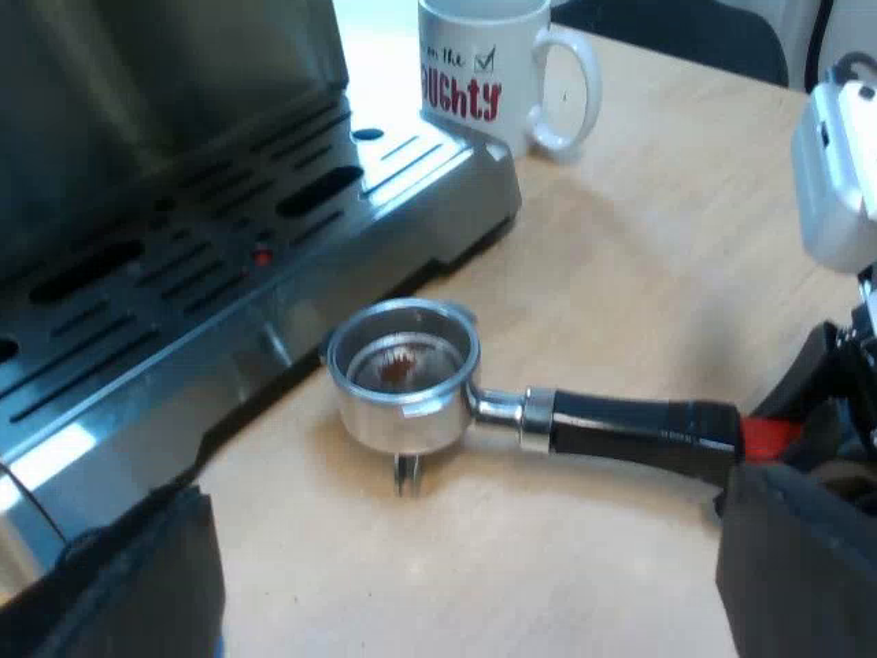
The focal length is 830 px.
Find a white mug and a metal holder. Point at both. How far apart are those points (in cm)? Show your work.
White mug: at (487, 69), depth ~ 49.8 cm
Metal holder: at (407, 373), depth ~ 33.9 cm
Gap in the image plane ~ 18.2 cm
Depth gap = 49.8 - 33.9 = 15.9 cm
Distance = sqrt(gap in the image plane**2 + depth gap**2) = sqrt(18.2**2 + 15.9**2) = 24.2 cm
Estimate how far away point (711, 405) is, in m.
0.322
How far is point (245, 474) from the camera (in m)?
0.359
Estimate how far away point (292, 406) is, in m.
0.388
